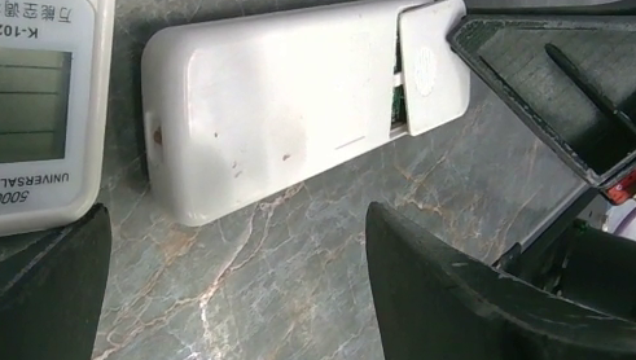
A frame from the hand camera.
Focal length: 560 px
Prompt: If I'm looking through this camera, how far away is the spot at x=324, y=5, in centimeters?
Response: 17.7 centimeters

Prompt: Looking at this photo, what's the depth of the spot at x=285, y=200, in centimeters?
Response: 20.8 centimeters

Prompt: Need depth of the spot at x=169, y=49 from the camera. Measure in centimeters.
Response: 13.4 centimeters

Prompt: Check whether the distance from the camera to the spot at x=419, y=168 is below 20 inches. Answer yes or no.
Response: yes

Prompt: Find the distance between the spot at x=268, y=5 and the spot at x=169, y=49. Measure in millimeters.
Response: 51 millimeters

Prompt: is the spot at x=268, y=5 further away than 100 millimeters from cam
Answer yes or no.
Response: yes

